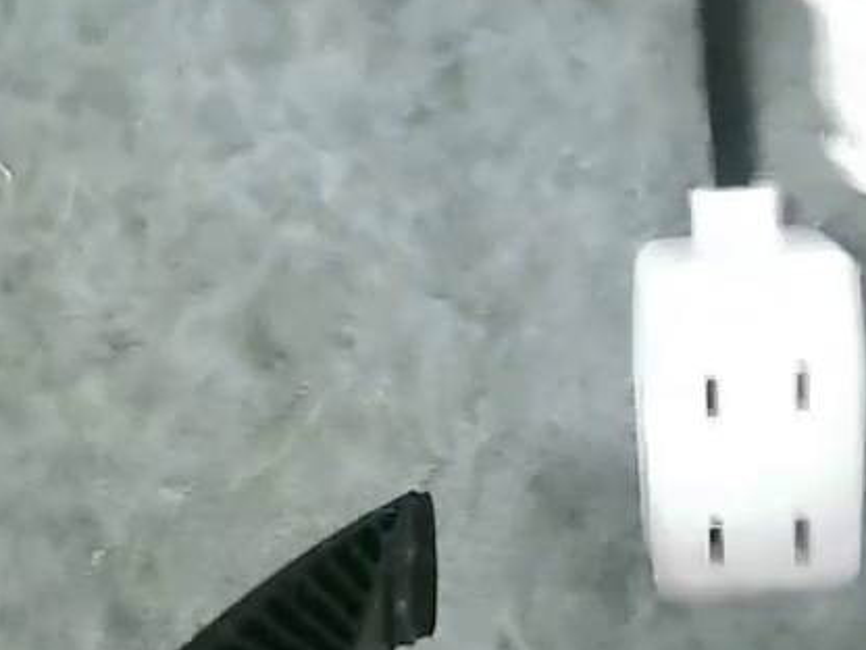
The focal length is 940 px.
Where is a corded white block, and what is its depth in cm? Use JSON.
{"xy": [748, 307], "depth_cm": 13.4}
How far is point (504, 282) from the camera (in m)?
0.141
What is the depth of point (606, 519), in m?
0.159
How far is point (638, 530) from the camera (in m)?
0.160
